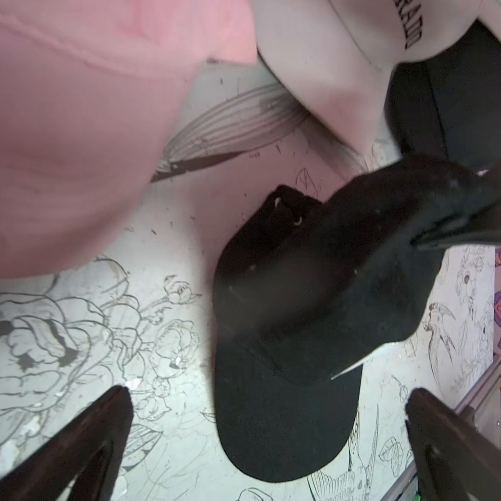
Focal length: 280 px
The cap at column 333, row 41 lies ahead of the gripper tips, along the gripper axis, by 20 centimetres.
Lining my fingers up with the cap at column 333, row 41 takes a sideways move of 5 centimetres right.
